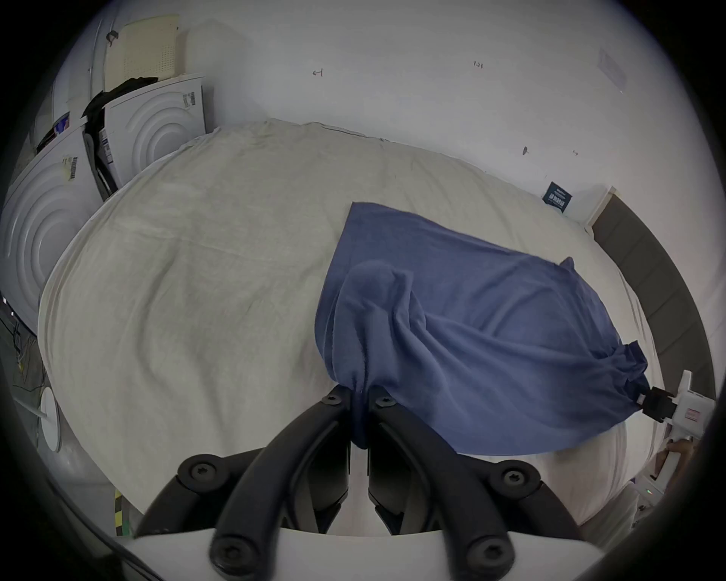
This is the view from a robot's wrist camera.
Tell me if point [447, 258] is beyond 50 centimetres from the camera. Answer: No
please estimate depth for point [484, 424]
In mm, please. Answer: About 160 millimetres
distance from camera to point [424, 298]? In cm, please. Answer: About 23.2 centimetres
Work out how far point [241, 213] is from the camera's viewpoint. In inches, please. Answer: About 11.1 inches
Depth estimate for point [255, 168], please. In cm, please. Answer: About 38.2 centimetres
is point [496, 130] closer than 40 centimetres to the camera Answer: No
